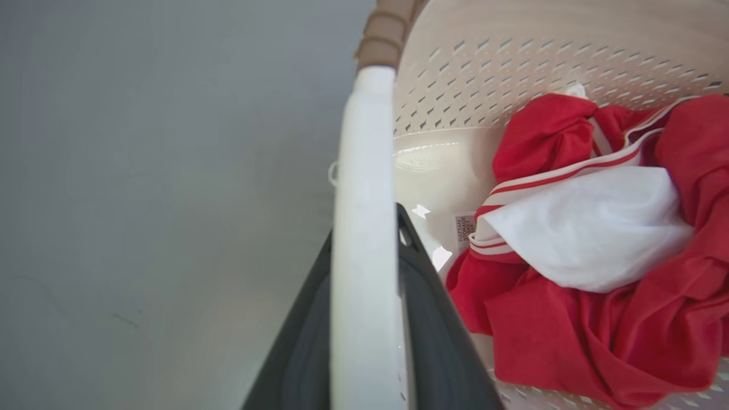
<question>Between the spot at (545,140) and the spot at (666,313), which is further from where the shot was taken? Use a full sentence.</question>
<answer>Checking the spot at (666,313) against the spot at (545,140), the farther from the camera turns out to be the spot at (545,140).</answer>
<question>Find the distance between the spot at (665,314) and the spot at (545,140). Give it in millimeters. Use a full sentence.</question>
<answer>distance from the spot at (665,314) to the spot at (545,140) is roughly 125 mm</answer>
<question>I want to know how far the spot at (581,337) is from the camera. Give it in millimeters. Use a full sentence.</question>
<answer>The spot at (581,337) appears at a camera distance of 147 mm.</answer>
